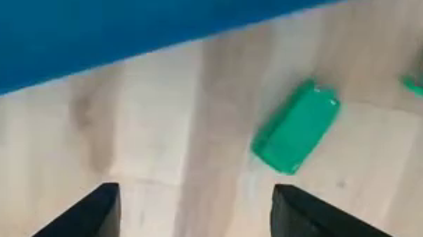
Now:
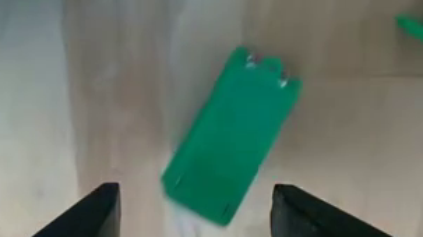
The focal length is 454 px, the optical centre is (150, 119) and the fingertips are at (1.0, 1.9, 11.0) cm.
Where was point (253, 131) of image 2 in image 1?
[312, 126]
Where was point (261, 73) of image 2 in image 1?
[322, 95]
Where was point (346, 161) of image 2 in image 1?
[361, 153]
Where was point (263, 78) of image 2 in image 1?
[322, 98]
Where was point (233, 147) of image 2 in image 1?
[301, 130]
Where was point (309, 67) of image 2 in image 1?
[347, 95]
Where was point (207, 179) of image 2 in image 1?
[281, 146]
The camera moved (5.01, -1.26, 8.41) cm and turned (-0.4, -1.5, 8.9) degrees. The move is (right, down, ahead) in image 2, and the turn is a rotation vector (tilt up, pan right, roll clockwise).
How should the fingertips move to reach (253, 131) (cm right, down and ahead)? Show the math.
In image 1: (312, 126)
Lens distortion: small
Corrected for the turn = (312, 126) rotated by (0.4, 1.5, -8.9) degrees = (324, 97)
Shift in x = 324 − 253 = 71 px
Pixels from centre = 324 − 150 = 174 px
Depth = (focal length × move right − pixels from centre × move ahead) / shift = (454 × 5.01 − 174 × 8.41) / 71 = (2274.54 − 1463.34) / 71 = 811.2 / 71 = 11.4 cm
Right of the camera = (x − centre x) × depth / focal length = (253 − 150) × 11.4 / 454 = 2.6 cm
Down from the camera = (y − centre y) × depth / focal length = (131 − 119) × 11.4 / 454 = 0.3 cm
From the fingertips = (right, down, depth) − fingertips = (2.6, 0.3, 11.4) − (1.0, 1.9, 11.0) = (1.6, -1.6, 0.4) cm
Between the fingers? maybe
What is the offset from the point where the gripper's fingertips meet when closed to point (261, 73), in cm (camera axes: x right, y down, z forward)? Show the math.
In image 1: (322, 95)
Lens distortion: small
Corrected for the turn = (322, 95) rotated by (0.4, 1.5, -8.9) degrees = (330, 64)
Shift in x = 330 − 261 = 69 px
Pixels from centre = 330 − 150 = 180 px
Depth = (focal length × move right − pixels from centre × move ahead) / shift = (454 × 5.01 − 180 × 8.41) / 69 = (2274.54 − 1513.8) / 69 = 760.74 / 69 = 11.0 cm
Right of the camera = (x − centre x) × depth / focal length = (261 − 150) × 11.0 / 454 = 2.7 cm
Down from the camera = (y − centre y) × depth / focal length = (73 − 119) × 11.0 / 454 = -1.1 cm
From the fingertips = (right, down, depth) − fingertips = (2.7, -1.1, 11.0) − (1.0, 1.9, 11.0) = (1.7, -3.0, 0.0) cm
Between the fingers? no
